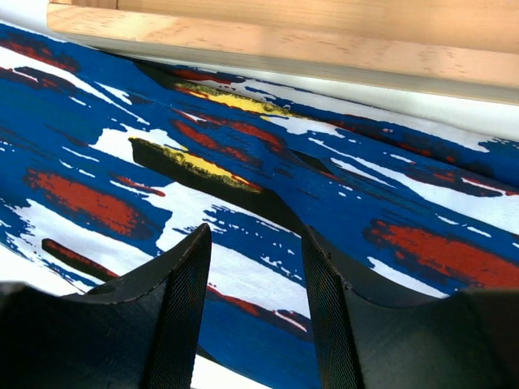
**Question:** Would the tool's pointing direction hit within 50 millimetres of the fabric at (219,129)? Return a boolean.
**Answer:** True

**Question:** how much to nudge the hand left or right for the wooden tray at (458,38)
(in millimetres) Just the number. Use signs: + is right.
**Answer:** 128

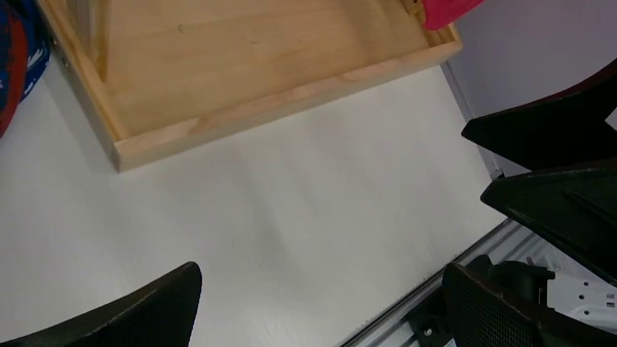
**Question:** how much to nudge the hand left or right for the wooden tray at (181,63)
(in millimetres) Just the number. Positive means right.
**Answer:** -165

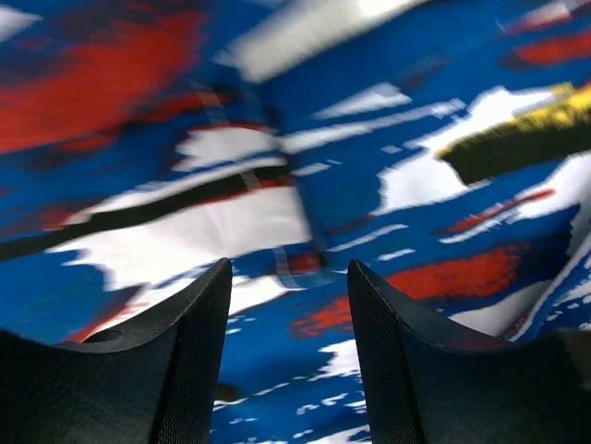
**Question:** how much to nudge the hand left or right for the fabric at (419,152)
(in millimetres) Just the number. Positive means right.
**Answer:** 51

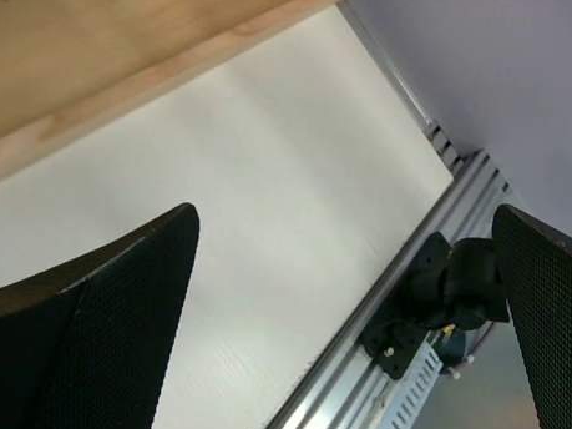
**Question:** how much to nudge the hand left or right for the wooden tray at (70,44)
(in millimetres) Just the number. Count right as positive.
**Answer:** -253

